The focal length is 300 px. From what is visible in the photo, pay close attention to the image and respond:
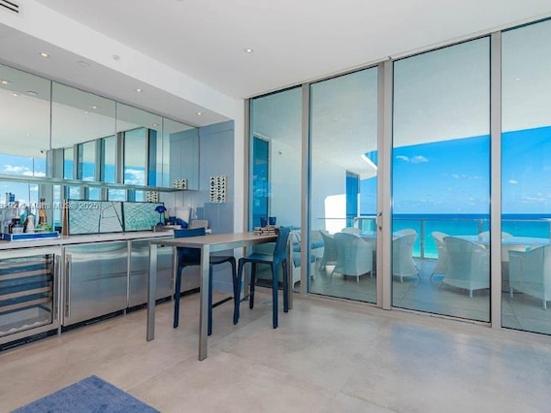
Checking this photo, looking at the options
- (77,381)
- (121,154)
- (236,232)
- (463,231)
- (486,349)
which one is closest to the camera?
(77,381)

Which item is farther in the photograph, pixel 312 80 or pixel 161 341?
pixel 312 80

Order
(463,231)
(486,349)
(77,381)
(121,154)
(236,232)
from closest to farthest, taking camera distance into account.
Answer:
(77,381)
(486,349)
(463,231)
(121,154)
(236,232)

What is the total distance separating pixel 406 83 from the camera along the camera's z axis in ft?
10.5

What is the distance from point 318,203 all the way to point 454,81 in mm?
1965

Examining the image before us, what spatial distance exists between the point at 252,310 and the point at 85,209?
2.25 m

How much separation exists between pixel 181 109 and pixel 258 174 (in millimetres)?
1347

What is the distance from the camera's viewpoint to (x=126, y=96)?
11.5 ft

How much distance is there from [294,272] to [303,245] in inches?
14.8

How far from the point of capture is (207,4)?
2373mm

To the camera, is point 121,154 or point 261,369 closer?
point 261,369

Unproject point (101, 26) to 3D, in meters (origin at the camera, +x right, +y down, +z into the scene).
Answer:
(-1.52, -1.58, 2.63)

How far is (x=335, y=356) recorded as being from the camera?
2.35 m

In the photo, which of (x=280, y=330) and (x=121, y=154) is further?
(x=121, y=154)

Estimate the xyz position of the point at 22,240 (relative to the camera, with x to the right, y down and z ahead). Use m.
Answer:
(-2.18, 0.30, 2.61)

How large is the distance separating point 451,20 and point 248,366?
3302 millimetres

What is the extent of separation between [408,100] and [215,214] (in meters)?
2.96

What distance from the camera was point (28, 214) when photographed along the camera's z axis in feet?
9.83

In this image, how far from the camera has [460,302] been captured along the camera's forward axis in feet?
9.69

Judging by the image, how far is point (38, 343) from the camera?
2.64m

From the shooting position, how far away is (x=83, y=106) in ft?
10.9

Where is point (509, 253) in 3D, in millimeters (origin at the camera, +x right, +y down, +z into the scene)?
(2206, 443, 2734)

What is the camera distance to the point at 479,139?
2852 mm
